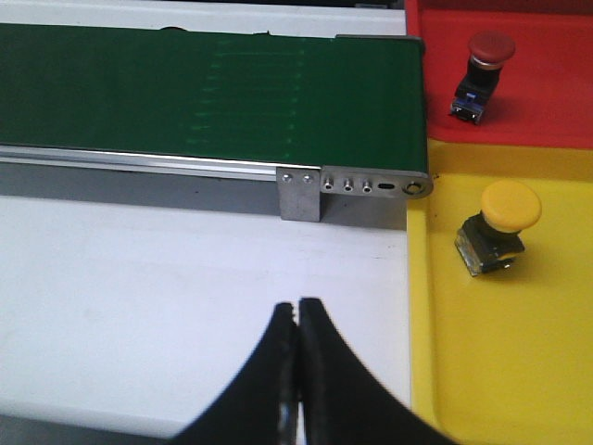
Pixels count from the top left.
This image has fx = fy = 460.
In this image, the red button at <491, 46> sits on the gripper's right.
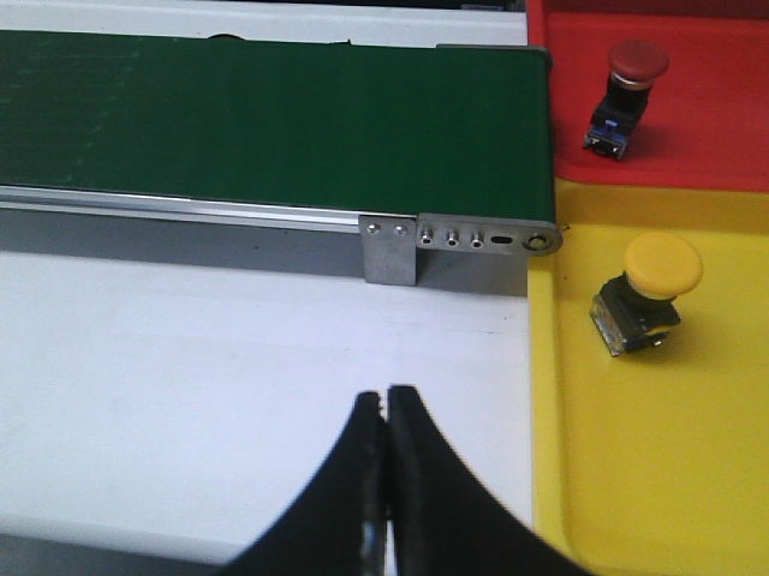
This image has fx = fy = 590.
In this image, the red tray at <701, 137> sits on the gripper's right.
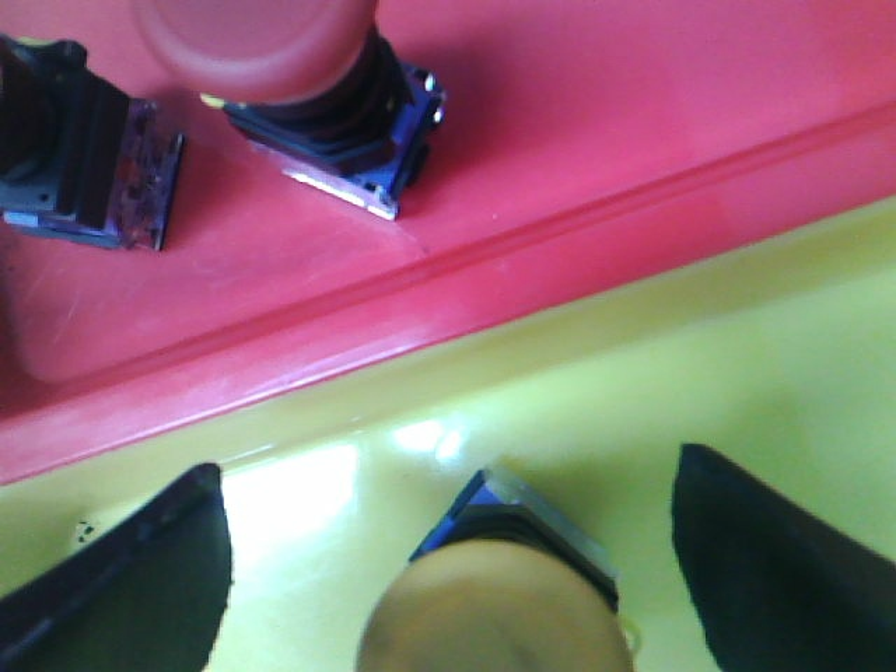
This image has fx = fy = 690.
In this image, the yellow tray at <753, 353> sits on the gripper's right.
